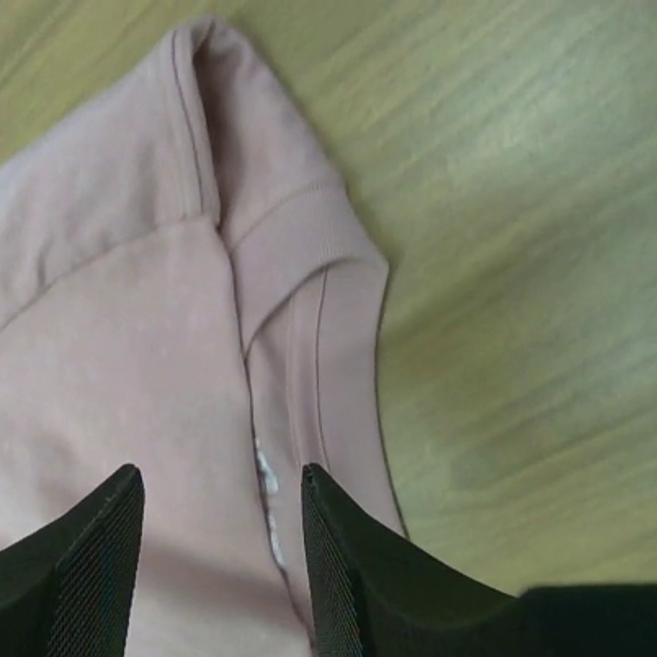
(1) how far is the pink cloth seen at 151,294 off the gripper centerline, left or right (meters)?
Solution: 0.025 left
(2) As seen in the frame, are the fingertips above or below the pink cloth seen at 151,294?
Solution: below
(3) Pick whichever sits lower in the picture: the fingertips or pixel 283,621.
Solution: pixel 283,621
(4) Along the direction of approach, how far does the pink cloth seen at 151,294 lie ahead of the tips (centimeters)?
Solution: 8.7
